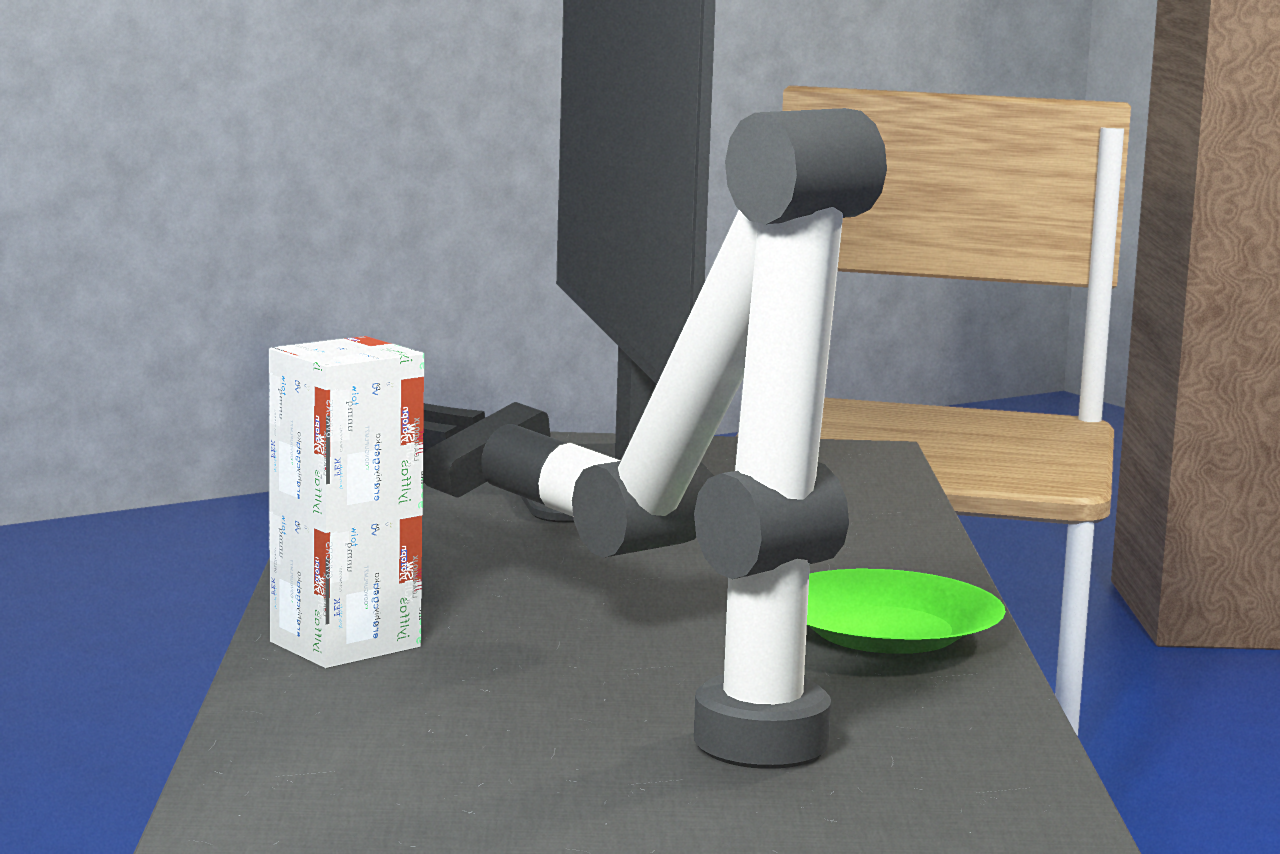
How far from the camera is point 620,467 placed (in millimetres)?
1589

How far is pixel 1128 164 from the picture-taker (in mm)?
5133

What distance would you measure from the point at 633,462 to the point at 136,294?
2684 mm

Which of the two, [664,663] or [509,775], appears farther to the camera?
[664,663]

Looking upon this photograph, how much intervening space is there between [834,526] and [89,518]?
289.6 cm

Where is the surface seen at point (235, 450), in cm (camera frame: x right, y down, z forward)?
(-70.8, 4.1, 426.7)

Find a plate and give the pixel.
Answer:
(896, 609)

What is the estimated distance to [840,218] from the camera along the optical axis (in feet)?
4.467

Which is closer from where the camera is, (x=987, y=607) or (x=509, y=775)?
(x=509, y=775)

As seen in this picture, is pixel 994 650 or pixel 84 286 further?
pixel 84 286

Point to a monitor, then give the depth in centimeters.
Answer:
(634, 184), 191.9 centimeters

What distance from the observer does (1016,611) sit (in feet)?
12.371

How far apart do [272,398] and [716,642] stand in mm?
340

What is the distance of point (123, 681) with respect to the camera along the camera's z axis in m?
3.328

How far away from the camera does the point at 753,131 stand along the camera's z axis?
1.344 meters

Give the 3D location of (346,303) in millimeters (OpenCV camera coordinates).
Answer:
(-521, -219, 4328)

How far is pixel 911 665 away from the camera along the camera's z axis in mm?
1610

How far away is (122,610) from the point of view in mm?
3632

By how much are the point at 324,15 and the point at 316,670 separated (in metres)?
2.783
